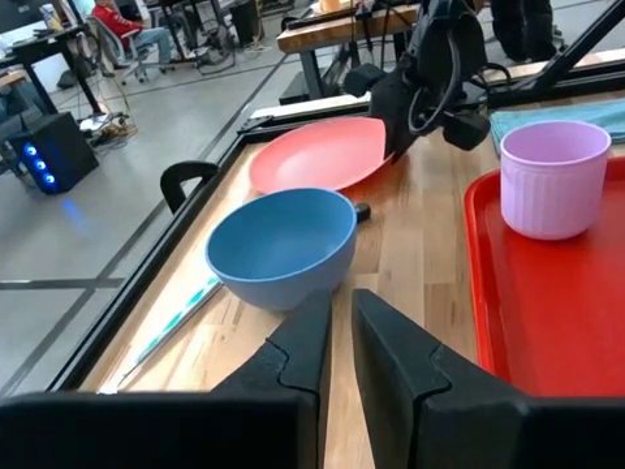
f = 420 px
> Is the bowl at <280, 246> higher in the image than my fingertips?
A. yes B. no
A
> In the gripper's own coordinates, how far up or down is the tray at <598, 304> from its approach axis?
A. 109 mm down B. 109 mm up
A
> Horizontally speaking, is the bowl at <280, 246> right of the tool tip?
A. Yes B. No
B
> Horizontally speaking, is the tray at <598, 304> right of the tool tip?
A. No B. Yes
B
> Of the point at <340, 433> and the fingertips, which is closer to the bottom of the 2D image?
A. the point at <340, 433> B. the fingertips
A
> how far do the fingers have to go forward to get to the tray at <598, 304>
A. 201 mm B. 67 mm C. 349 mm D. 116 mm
A
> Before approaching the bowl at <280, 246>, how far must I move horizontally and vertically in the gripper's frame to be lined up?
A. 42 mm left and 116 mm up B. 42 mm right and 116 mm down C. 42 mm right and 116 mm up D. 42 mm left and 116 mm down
D
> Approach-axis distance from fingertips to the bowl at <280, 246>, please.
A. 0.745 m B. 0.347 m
B
